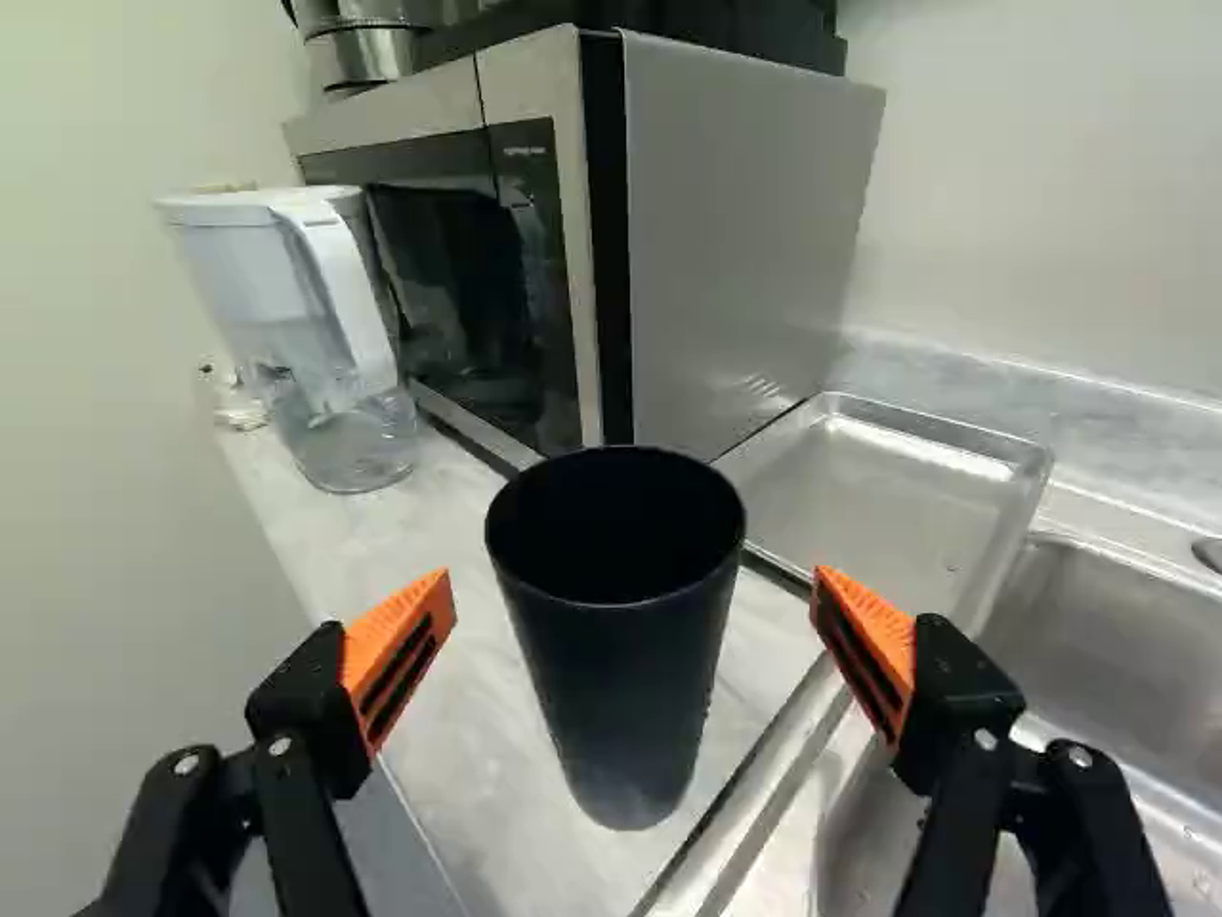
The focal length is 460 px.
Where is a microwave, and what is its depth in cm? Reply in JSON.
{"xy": [617, 211], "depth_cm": 24.7}
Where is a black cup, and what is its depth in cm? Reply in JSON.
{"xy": [617, 539], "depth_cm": 21.2}
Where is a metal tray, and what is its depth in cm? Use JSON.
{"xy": [909, 501], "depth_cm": 42.7}
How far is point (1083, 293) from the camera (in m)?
0.416
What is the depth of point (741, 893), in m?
0.197
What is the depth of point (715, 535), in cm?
17.8
